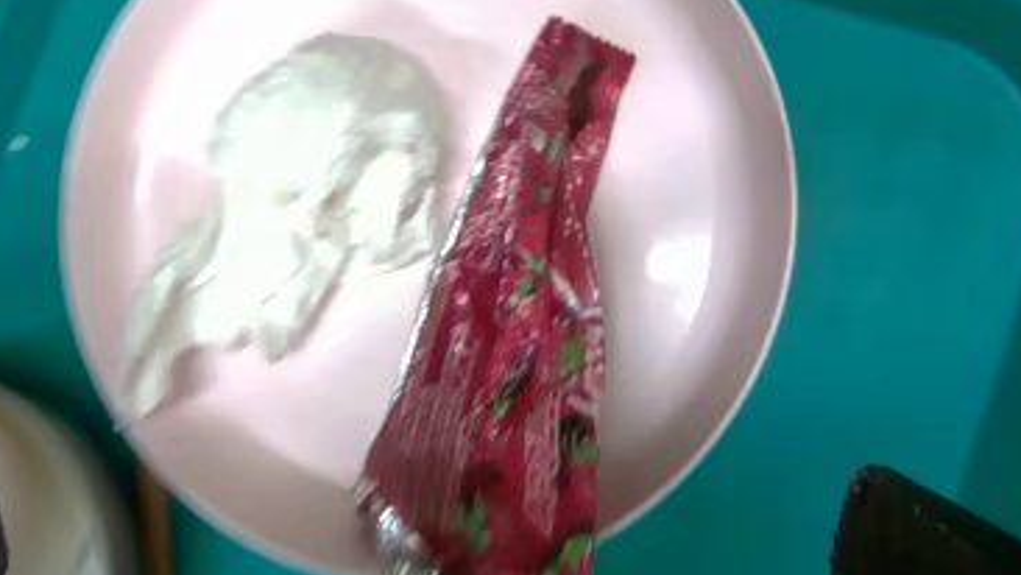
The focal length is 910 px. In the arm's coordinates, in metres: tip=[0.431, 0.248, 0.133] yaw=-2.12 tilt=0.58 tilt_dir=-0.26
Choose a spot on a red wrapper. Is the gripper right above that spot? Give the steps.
Red wrapper: at (503, 339)
Where the gripper would land: (509, 397)
Gap right in the picture ≈ -0.001 m
Gap up in the picture ≈ 0.013 m
Picture right, in the arm's axes = (cos(yaw), sin(yaw)) = (cos(-2.12), sin(-2.12)) = (-0.522, -0.853)
Picture up, in the arm's axes = (-sin(yaw), cos(yaw)) = (0.853, -0.522)
Move = gap right × picture right + gap up × picture up = -0.001 × (-0.522, -0.853) + 0.013 × (0.853, -0.522) = (0.012, -0.006) m
New position = tip + move = (0.431, 0.248) + (0.012, -0.006) = (0.443, 0.242) m
Distance to move = √(0.012² + (-0.006)²) = 0.013 m
Lined up (within 0.02 m)? 0.013 < 0.02, so yes
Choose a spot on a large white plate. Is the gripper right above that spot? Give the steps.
Large white plate: at (648, 46)
Where the gripper would land: (509, 397)
Gap right in the picture ≈ 0.034 m
Gap up in the picture ≈ 0.084 m
Picture right, in the arm's axes = (cos(yaw), sin(yaw)) = (cos(-2.12), sin(-2.12)) = (-0.522, -0.853)
Picture up, in the arm's axes = (-sin(yaw), cos(yaw)) = (0.853, -0.522)
Move = gap right × picture right + gap up × picture up = 0.034 × (-0.522, -0.853) + 0.084 × (0.853, -0.522) = (0.054, -0.073) m
New position = tip + move = (0.431, 0.248) + (0.054, -0.073) = (0.485, 0.175) m
Distance to move = √(0.054² + (-0.073)²) = 0.091 m
Lined up (within 0.02 m)? 0.091 ≥ 0.02, so no
